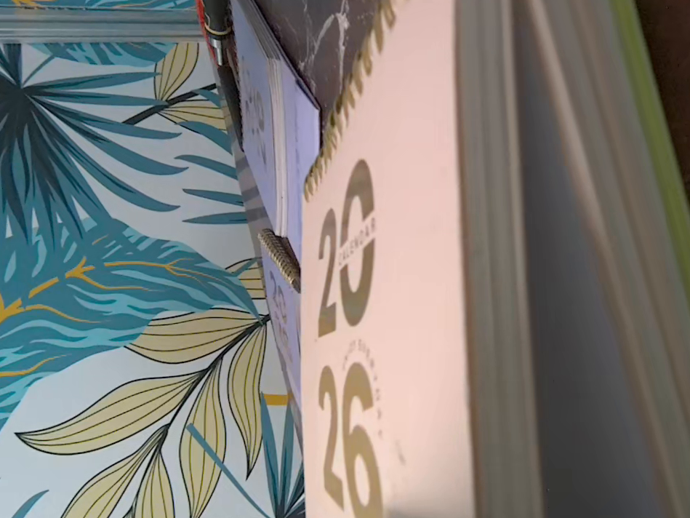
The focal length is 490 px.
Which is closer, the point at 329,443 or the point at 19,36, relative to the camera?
the point at 329,443

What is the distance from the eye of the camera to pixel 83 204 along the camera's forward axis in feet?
2.657

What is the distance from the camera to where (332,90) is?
286mm

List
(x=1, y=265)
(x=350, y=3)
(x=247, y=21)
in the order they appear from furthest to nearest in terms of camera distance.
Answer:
1. (x=1, y=265)
2. (x=247, y=21)
3. (x=350, y=3)

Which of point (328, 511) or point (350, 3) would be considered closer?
point (328, 511)

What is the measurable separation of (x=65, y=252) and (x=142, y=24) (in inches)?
13.68

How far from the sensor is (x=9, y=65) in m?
0.829

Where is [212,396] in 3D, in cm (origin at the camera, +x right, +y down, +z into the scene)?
(-19.1, 19.7, 79.1)

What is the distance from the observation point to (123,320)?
78.7 cm

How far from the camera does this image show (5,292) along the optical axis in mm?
765

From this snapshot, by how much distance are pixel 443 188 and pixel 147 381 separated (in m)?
0.780

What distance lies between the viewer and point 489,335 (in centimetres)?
6.7

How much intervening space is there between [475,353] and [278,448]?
30.86 inches

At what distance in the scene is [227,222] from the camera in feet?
2.783

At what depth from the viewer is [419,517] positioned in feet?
0.257

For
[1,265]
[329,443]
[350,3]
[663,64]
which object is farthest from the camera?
[1,265]

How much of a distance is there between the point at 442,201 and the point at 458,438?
0.109 feet

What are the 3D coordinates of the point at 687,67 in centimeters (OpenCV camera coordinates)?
(6.3, -3.3, 8.2)

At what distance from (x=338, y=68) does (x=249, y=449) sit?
2.132 ft

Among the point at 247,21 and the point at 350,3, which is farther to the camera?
the point at 247,21

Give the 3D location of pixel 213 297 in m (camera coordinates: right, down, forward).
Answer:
(-0.194, 0.060, 0.820)

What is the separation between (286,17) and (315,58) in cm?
6.5

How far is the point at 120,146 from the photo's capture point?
32.97 inches
